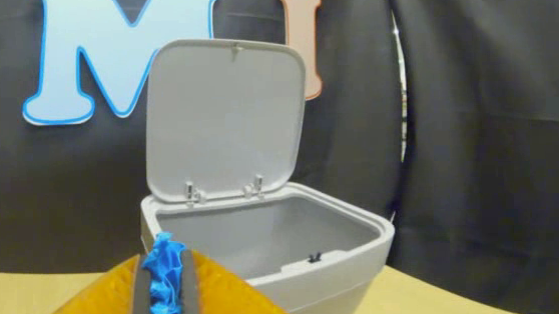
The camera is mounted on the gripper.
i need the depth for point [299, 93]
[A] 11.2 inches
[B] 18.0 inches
[B]
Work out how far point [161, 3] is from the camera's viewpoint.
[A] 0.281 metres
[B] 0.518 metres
[B]
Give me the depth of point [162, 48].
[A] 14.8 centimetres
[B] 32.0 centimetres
[B]
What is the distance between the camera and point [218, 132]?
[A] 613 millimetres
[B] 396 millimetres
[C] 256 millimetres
[B]
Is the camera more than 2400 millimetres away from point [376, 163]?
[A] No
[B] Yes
[A]
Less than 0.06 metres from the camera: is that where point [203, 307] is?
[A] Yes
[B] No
[B]
